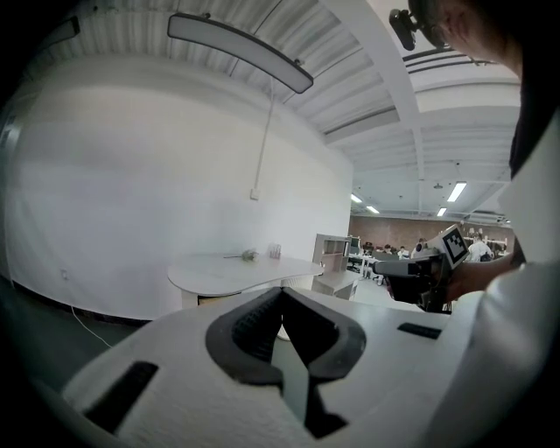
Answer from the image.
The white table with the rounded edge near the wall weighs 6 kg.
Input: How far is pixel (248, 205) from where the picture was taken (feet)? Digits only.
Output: 4
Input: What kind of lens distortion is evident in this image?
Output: Fisheye distortion with dark corners
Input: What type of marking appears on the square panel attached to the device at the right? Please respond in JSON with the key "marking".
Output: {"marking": "black-and-white fiducial marker"}
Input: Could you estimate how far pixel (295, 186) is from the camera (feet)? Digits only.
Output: 5
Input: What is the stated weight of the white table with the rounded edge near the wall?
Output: 6 kg
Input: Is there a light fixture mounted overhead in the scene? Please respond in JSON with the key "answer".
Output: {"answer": "yes"}
